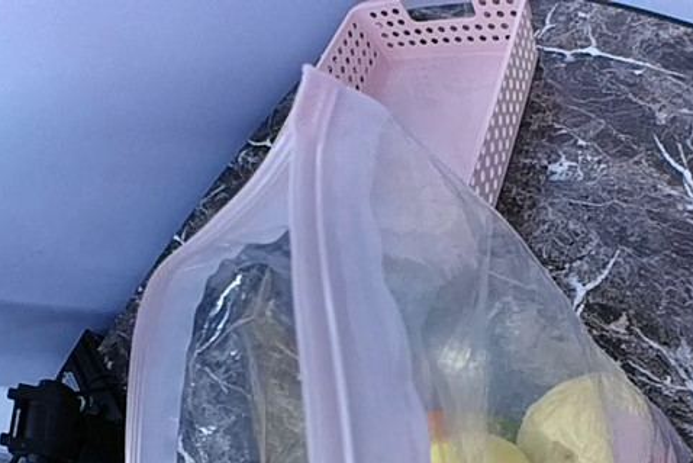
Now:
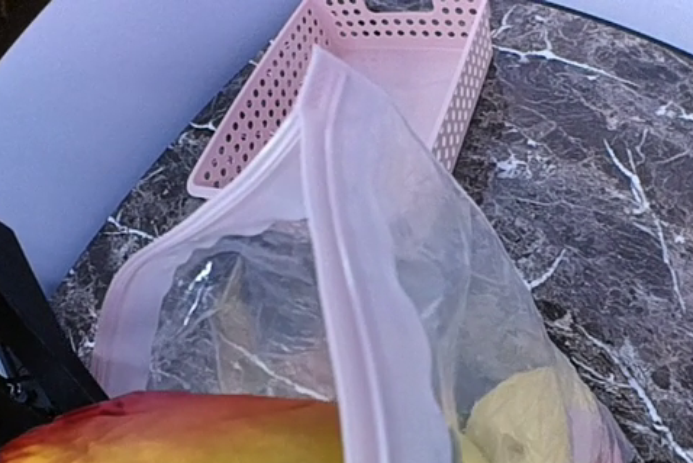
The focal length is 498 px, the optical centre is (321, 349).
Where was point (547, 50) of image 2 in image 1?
[592, 46]
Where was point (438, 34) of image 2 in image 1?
[482, 38]
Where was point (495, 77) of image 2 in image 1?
[542, 78]
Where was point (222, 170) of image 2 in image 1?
hidden
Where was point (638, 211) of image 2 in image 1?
[691, 206]
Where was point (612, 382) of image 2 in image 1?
[669, 385]
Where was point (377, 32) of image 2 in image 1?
[423, 41]
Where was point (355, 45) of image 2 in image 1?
[404, 55]
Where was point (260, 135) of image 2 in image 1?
hidden
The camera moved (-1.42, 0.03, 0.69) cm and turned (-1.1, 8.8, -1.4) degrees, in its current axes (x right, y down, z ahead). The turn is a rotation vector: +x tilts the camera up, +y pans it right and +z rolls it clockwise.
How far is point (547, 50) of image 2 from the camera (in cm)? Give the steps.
In image 1: (592, 46)
Lens distortion: too large to triangulate
Depth by eye ≈ 41.8 cm
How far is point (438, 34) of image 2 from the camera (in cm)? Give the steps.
In image 1: (482, 38)
Lens distortion: too large to triangulate
Depth by eye ≈ 45.0 cm
